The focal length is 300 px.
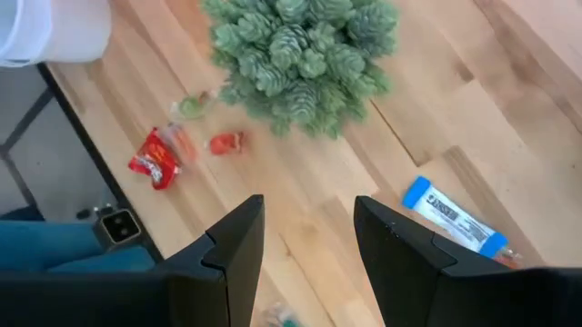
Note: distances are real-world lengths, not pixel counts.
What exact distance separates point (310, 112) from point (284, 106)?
0.077ft

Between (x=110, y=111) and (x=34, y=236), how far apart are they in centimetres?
62.0

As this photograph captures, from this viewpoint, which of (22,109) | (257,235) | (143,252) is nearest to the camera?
(257,235)

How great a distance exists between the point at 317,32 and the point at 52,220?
2.277 m

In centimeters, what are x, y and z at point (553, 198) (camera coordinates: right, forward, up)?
(23.6, 26.2, -3.3)

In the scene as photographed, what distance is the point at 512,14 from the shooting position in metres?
0.254

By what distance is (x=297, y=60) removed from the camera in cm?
18.6

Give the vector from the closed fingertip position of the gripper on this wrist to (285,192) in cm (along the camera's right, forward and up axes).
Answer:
(-1.5, 24.2, -1.8)

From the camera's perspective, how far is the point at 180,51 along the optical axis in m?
0.374

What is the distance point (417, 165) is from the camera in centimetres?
29.7

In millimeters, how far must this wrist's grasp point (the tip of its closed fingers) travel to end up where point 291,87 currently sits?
112

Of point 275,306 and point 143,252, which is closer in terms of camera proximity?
point 275,306

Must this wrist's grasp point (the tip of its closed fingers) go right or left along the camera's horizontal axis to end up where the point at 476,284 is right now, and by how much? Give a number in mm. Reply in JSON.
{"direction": "right", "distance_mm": 22}

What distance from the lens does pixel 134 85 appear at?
1.339 ft

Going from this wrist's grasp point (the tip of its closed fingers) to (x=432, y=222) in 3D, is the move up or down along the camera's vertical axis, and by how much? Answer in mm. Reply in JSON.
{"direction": "down", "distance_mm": 42}

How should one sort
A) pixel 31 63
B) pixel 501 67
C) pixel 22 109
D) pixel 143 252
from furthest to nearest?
pixel 22 109
pixel 143 252
pixel 31 63
pixel 501 67

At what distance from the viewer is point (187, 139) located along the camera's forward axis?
1.269 feet

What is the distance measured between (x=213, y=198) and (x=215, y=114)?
10.9 cm

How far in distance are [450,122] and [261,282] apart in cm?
28.9

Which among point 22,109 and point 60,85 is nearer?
point 60,85

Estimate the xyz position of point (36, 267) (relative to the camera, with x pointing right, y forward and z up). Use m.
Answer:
(-0.656, 0.761, -0.276)

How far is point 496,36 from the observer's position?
0.260 meters

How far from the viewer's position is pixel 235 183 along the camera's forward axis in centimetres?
37.3

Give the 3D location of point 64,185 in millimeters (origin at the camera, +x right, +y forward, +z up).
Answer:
(-1347, 1754, -145)

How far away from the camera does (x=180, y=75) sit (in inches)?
14.94

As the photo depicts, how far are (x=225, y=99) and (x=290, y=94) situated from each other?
0.066 meters

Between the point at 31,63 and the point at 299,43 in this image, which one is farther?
the point at 31,63
